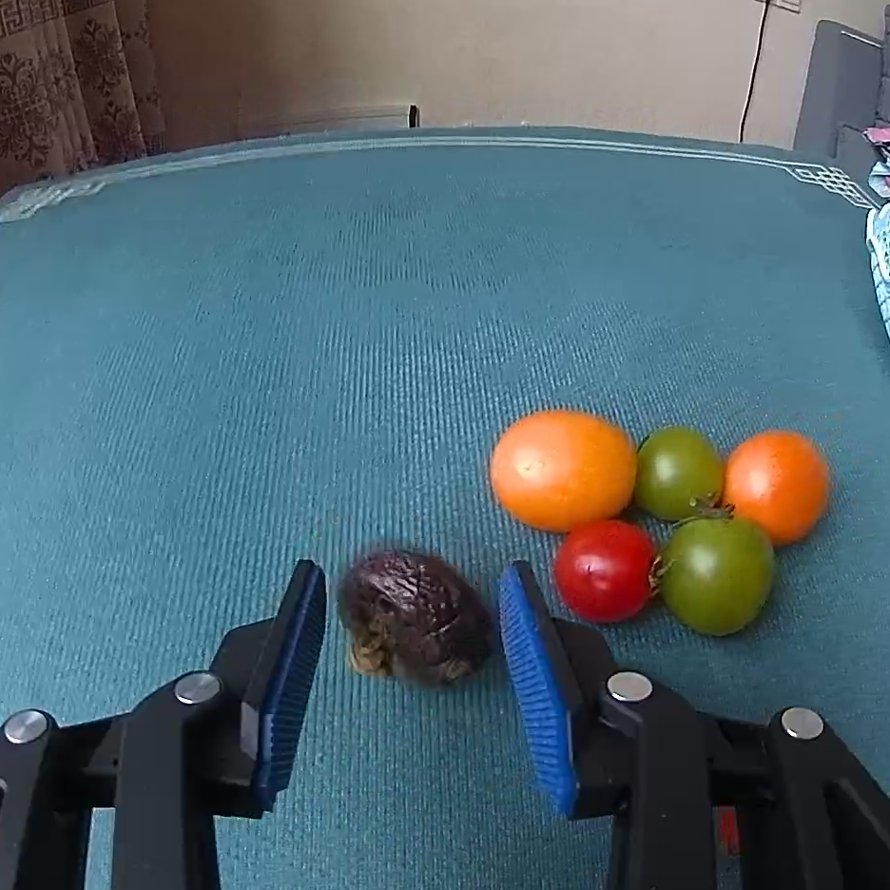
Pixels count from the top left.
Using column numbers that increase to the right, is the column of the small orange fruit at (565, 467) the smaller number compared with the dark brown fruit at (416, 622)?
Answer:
no
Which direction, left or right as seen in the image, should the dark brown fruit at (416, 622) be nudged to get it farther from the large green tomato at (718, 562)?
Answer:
left
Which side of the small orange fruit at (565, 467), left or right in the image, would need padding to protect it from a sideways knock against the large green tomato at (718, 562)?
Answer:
right
